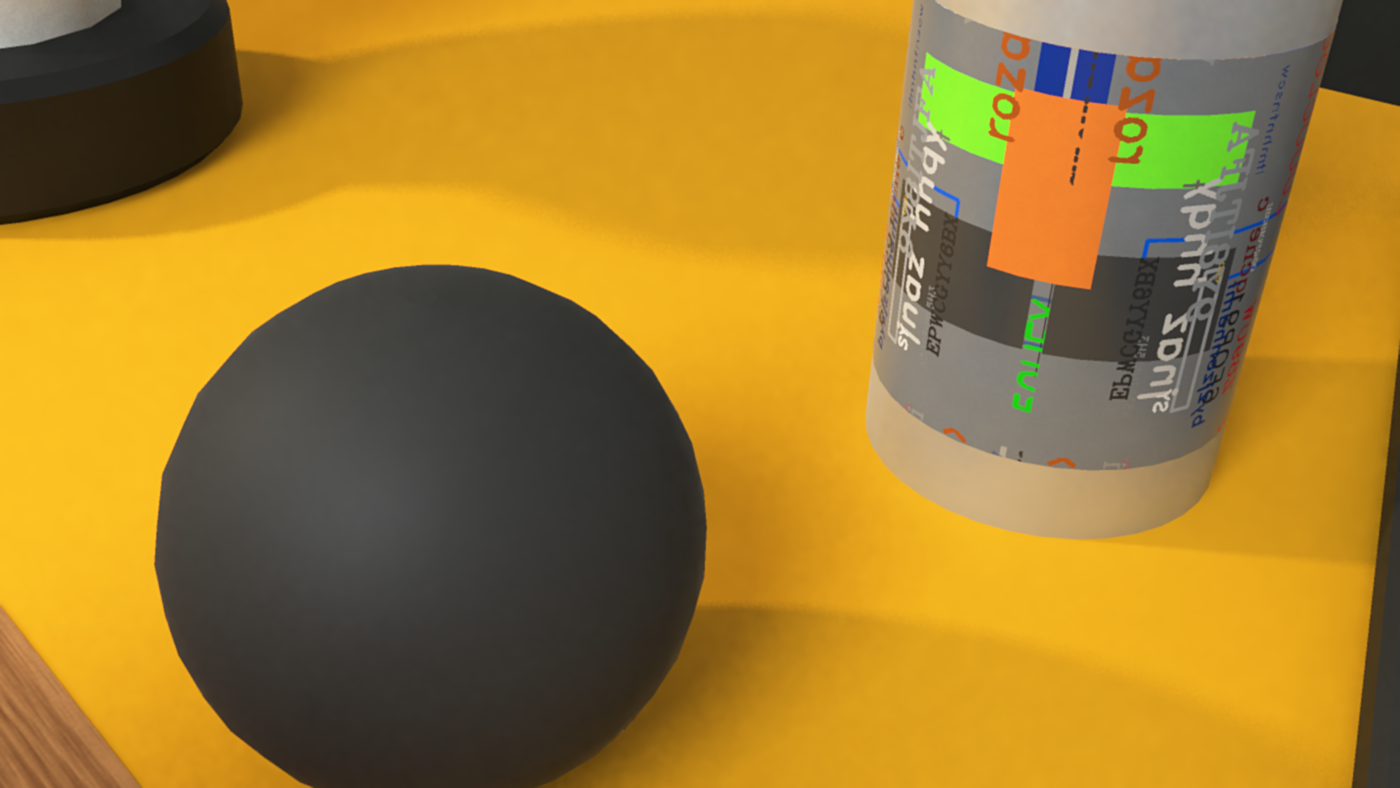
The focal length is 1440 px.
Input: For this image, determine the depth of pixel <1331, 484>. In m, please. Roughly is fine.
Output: 0.27
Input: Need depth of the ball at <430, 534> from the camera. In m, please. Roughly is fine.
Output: 0.16
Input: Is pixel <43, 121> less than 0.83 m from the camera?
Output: Yes
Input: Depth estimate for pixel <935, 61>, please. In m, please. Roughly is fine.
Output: 0.23
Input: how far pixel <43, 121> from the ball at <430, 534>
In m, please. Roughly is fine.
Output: 0.23
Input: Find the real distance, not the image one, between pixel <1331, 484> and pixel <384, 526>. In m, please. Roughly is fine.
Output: 0.19
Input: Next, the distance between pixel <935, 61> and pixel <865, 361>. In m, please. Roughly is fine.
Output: 0.09
